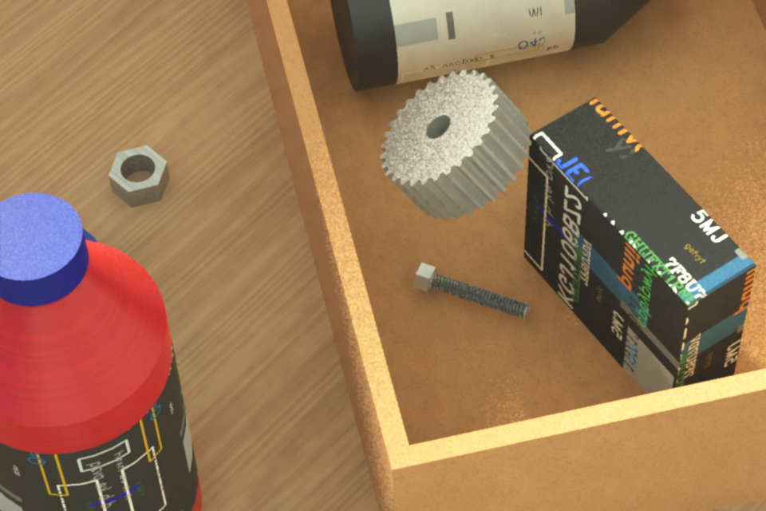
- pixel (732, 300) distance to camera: 70.1 centimetres
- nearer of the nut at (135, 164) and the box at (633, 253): the box
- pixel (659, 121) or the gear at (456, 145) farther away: pixel (659, 121)
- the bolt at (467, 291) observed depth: 76.9 centimetres
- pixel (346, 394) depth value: 75.7 centimetres
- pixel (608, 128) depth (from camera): 72.5 centimetres
